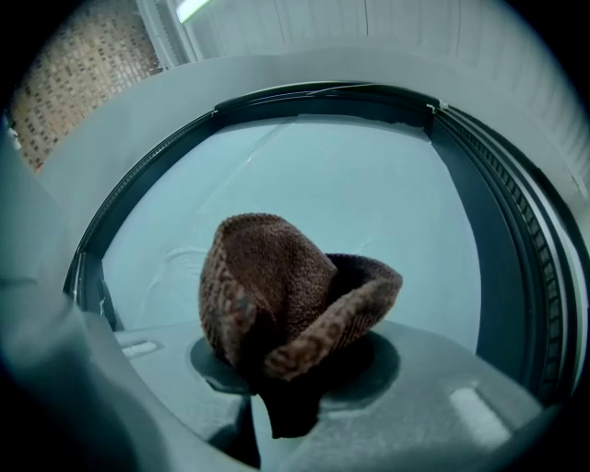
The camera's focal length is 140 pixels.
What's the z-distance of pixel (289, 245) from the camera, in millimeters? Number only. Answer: 82
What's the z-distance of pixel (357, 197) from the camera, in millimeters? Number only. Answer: 162
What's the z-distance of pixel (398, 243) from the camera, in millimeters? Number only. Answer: 123
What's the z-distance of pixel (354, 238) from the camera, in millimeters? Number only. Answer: 134
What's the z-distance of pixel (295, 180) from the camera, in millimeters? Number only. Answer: 196
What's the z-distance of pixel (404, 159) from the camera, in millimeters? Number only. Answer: 196
